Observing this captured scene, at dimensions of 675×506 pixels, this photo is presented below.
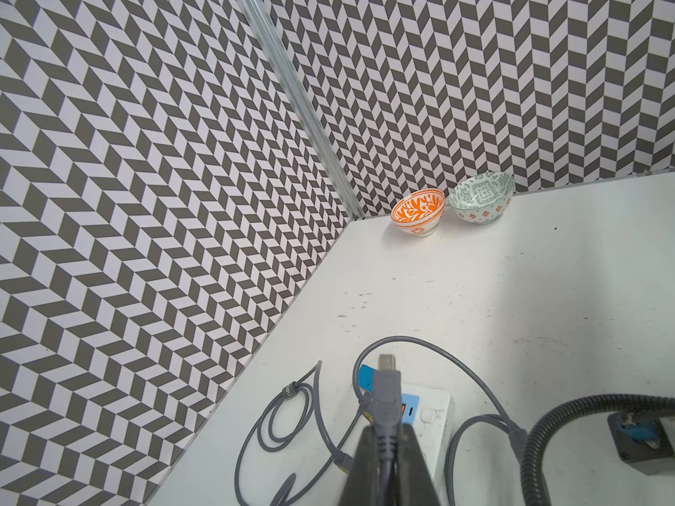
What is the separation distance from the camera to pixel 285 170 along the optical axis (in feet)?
2.17

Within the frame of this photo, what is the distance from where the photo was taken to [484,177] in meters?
0.52

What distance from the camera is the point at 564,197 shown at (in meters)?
0.45

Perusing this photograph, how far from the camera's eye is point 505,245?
43.6 cm

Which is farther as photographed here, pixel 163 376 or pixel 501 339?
pixel 163 376

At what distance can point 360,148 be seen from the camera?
700 mm

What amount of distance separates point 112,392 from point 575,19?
0.83m

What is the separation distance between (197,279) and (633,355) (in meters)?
0.60

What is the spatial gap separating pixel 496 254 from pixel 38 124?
0.63 m

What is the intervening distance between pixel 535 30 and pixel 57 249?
72.6 cm

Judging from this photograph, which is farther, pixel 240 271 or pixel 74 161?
pixel 240 271

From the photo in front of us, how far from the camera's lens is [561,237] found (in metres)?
0.39

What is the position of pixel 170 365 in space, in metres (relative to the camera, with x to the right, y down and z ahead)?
(-0.261, 0.170, 0.478)

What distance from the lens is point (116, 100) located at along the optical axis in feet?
1.50

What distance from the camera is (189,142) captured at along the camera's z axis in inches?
20.57

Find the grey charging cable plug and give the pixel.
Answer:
(387, 390)

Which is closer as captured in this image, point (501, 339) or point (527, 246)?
point (501, 339)

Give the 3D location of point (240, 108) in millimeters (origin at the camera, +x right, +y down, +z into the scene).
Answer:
(-180, -257, 592)
